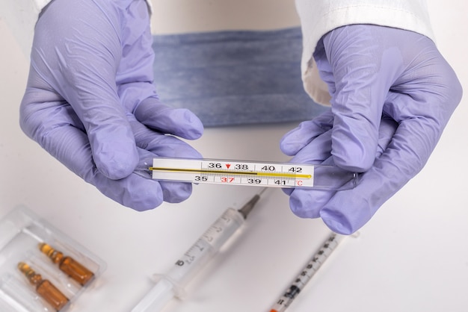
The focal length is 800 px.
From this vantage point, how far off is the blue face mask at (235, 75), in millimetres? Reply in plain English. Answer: From the viewpoint of this photo, the blue face mask at (235, 75) is 596 mm away.
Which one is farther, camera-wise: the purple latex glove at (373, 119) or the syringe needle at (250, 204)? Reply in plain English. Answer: Seen from the camera, of the purple latex glove at (373, 119) and the syringe needle at (250, 204) the further one is the syringe needle.
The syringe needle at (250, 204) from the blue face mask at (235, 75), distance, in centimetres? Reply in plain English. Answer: The distance separating the syringe needle at (250, 204) and the blue face mask at (235, 75) is roughly 12.6 cm.
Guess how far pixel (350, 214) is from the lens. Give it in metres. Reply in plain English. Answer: In camera coordinates, pixel (350, 214) has a depth of 0.417 m.
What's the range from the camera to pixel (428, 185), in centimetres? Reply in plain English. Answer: The distance from the camera to pixel (428, 185) is 52.5 cm.
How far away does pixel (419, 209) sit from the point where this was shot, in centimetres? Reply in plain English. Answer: Pixel (419, 209) appears at a camera distance of 51.3 cm.
